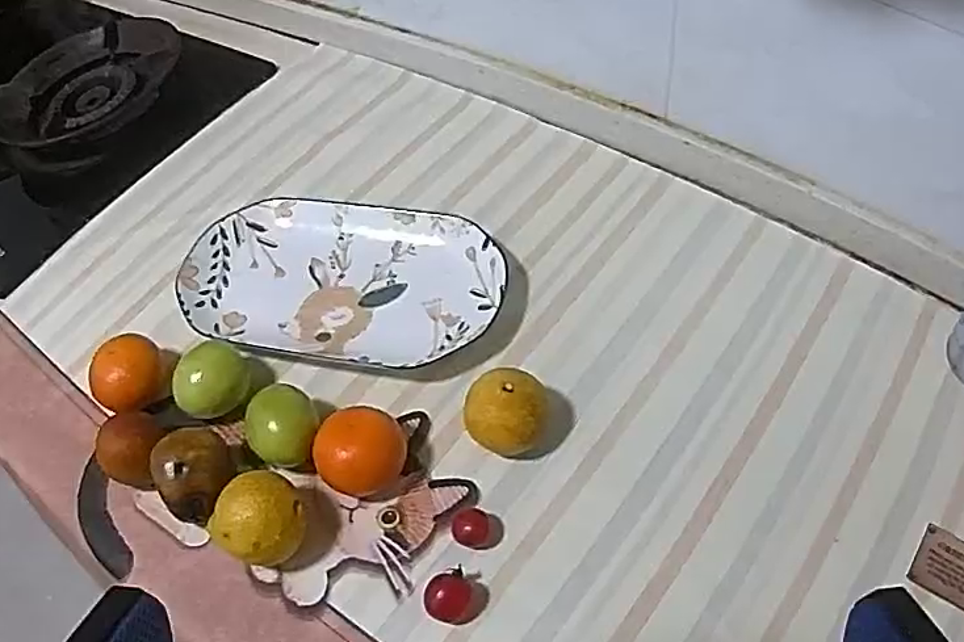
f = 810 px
> Drawing a vertical divider line midway between the small card at (960,574) and the lemon, which side of it is the small card at (960,574) on, left or right?
right
> Would the claim that the empty oval patterned plate at (346,285) is smaller than the yellow citrus be incorrect for the real objects?
yes
> If only a small patch of counter is free, is the empty oval patterned plate at (346,285) the better one to put there rather than the lemon?
no
> Suppose the picture is rotated 270 degrees counterclockwise. Is the lemon then in the top or bottom half?
top
> Suppose the robot picks up the small card at (960,574), then the yellow citrus. Which way does its hand move between the picks, left or right?
left
